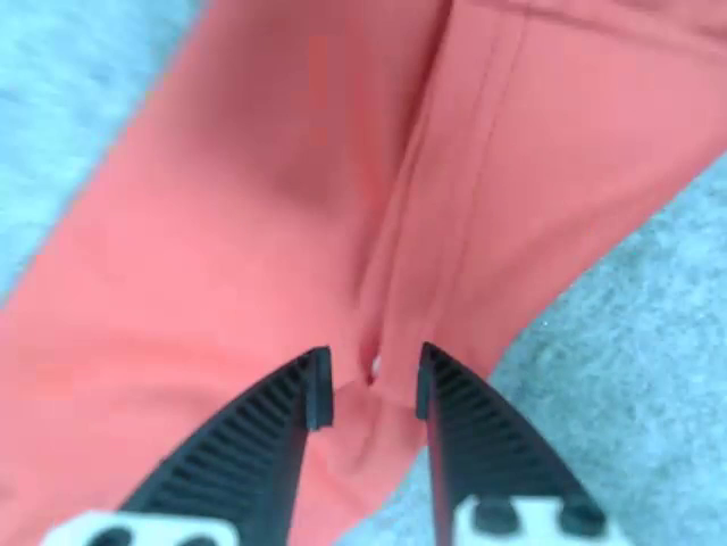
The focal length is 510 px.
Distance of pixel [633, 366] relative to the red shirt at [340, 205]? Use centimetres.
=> 11.4 cm
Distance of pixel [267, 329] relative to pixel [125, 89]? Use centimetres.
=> 8.9 cm
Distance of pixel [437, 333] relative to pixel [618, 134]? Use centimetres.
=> 8.4 cm
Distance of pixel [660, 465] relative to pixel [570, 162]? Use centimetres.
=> 11.7 cm
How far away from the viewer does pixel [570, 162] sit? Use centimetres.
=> Around 15.8 cm.
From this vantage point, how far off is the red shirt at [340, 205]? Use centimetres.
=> I'd estimate 16.6 cm.
